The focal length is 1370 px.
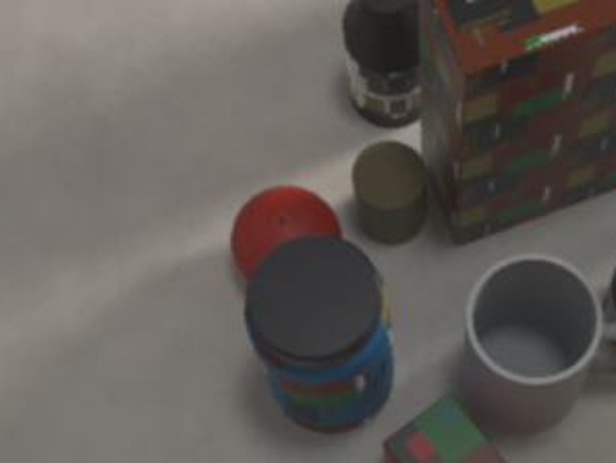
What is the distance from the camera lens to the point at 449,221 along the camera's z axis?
2.664 feet

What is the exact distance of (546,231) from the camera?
2.695 feet

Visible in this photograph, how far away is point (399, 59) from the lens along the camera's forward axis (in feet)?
2.548

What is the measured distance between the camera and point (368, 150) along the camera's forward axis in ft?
2.586

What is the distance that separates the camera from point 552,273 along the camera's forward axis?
711mm

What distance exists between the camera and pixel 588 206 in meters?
0.825

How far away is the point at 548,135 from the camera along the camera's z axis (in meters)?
0.715

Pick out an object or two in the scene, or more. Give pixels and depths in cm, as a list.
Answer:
- box [583, 55]: 64.2 cm
- jar [322, 331]: 66.0 cm

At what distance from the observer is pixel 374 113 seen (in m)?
0.840
